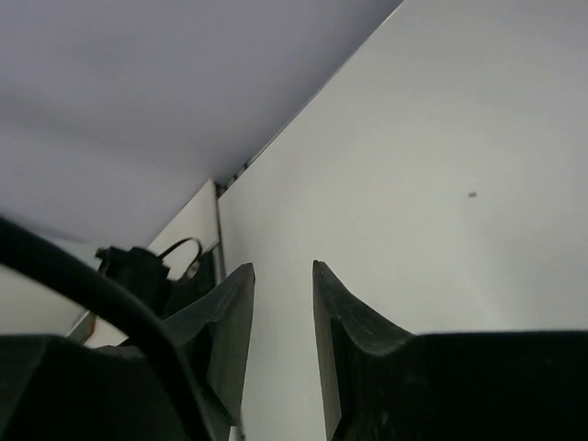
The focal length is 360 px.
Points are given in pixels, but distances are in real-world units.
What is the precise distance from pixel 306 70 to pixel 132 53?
0.889 ft

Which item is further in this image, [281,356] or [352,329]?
[281,356]

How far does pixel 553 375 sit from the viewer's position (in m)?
0.03

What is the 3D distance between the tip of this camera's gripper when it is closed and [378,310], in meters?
0.18

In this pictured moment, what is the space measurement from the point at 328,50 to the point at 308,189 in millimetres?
276

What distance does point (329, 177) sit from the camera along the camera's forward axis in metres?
0.44

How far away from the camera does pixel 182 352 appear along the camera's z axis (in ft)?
0.20

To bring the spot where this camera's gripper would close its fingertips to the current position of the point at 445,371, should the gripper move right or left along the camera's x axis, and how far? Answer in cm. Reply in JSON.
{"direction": "right", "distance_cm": 1.8}

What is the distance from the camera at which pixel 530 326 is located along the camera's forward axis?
0.22 metres

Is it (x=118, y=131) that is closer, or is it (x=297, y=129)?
(x=297, y=129)

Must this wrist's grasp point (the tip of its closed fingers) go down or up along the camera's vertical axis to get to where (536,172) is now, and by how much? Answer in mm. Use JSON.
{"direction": "up", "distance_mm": 56}

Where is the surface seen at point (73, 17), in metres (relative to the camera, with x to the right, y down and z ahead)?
(-0.312, -0.287, 0.502)

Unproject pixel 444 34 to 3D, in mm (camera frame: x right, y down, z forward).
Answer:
(168, -214, 407)

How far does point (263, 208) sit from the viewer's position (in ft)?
1.70

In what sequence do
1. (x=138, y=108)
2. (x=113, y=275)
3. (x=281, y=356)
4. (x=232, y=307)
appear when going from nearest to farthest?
(x=232, y=307) → (x=281, y=356) → (x=113, y=275) → (x=138, y=108)

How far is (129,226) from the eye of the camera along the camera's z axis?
741 millimetres

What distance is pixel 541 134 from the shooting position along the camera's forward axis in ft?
0.89

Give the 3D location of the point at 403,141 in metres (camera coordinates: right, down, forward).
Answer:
(0.111, -0.084, 0.374)

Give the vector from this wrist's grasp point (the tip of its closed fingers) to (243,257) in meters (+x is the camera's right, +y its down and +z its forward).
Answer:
(-0.067, 0.028, 0.346)

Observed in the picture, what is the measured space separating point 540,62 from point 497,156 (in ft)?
0.30

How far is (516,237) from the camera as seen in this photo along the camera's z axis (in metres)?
0.25

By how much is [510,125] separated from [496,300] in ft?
0.48

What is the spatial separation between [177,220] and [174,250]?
83 millimetres

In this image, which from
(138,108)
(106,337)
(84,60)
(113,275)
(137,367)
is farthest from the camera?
(106,337)

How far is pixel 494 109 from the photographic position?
311 mm

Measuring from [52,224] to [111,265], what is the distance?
39.5 cm

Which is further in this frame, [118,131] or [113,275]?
[118,131]
